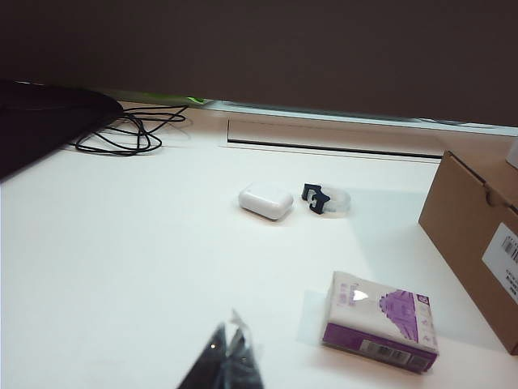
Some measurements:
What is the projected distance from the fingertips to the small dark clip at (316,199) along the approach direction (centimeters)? 29
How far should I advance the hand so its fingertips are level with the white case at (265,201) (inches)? 11
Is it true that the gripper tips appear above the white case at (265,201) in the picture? no
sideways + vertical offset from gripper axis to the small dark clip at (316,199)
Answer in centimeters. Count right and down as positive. 6, 12
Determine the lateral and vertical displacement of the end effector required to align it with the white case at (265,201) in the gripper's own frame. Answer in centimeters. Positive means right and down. 1, 12
